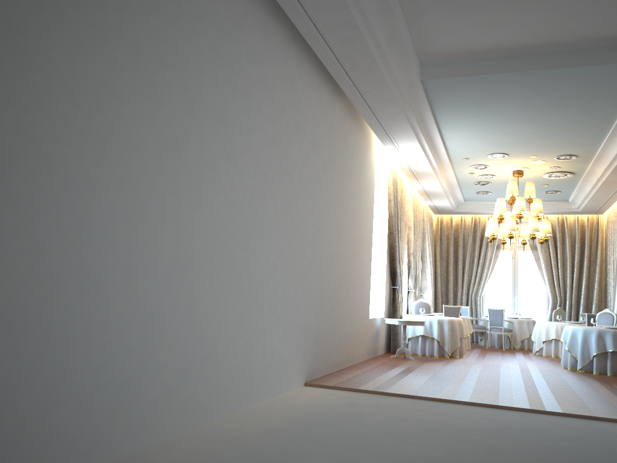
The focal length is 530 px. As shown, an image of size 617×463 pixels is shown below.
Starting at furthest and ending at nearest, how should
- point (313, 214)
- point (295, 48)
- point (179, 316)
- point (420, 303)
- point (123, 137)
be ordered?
point (420, 303)
point (313, 214)
point (295, 48)
point (179, 316)
point (123, 137)

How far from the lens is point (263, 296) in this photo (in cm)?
571

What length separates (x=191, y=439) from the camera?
4.11 m

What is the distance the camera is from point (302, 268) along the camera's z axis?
22.3ft

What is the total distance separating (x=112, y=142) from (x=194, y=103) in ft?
3.57

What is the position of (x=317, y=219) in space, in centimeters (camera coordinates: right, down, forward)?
(13, -17, 734)

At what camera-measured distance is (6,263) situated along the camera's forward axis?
2.76 meters

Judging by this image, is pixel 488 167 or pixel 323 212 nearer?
pixel 323 212

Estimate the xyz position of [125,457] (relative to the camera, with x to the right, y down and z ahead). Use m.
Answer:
(-1.23, 1.52, 3.59)

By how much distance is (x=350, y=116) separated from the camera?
8.85m

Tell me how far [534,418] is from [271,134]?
13.6 feet

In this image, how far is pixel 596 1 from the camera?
598cm

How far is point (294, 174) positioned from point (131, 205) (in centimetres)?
307

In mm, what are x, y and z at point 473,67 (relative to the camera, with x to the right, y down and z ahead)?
(2332, -2315, 7534)

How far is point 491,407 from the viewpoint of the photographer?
6.14 m

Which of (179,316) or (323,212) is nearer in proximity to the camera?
(179,316)

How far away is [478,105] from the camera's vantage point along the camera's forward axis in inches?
339

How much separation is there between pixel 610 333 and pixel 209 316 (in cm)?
836

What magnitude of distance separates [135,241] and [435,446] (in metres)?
2.86

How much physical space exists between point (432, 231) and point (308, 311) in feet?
35.7

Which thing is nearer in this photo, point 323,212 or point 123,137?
point 123,137

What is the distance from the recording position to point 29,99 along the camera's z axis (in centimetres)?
288

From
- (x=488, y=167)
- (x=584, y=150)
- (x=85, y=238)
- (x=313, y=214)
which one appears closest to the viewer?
(x=85, y=238)
